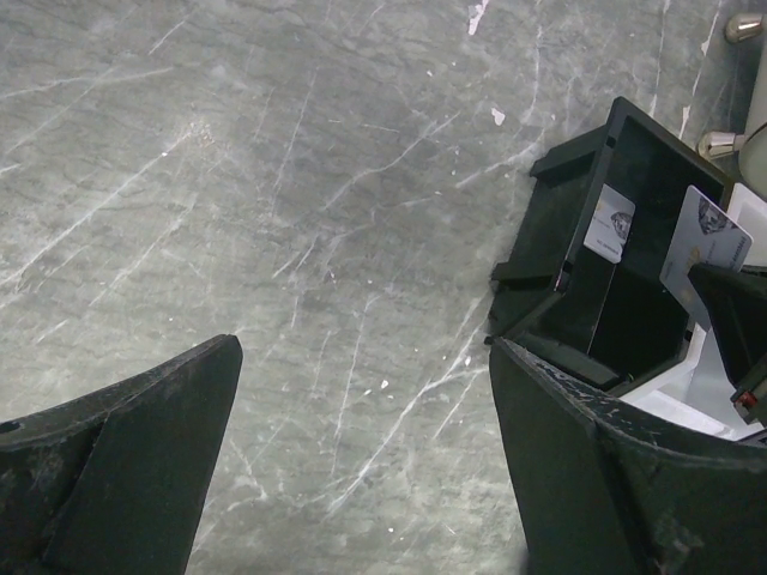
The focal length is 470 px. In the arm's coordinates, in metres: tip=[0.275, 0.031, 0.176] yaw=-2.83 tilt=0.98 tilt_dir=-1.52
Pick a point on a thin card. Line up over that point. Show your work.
Thin card: pixel (614, 215)
Where the gripper would land: (296, 333)
Gap right in the picture ≈ 0.261 m
Gap up in the picture ≈ 0.096 m
Picture right, in the arm's axes = (cos(yaw), sin(yaw)) = (cos(-2.83), sin(-2.83)) = (-0.952, -0.307)
Picture up, in the arm's axes = (-sin(yaw), cos(yaw)) = (0.307, -0.952)
Move = gap right × picture right + gap up × picture up = 0.261 × (-0.952, -0.307) + 0.096 × (0.307, -0.952) = (-0.219, -0.172) m
Target = tip + move = (0.275, 0.031) + (-0.219, -0.172) = (0.056, -0.141) m
Length of the move = √((-0.219)² + (-0.172)²) = 0.278 m
Lined up before moving (within 0.02 m)? 0.278 ≥ 0.02, so no
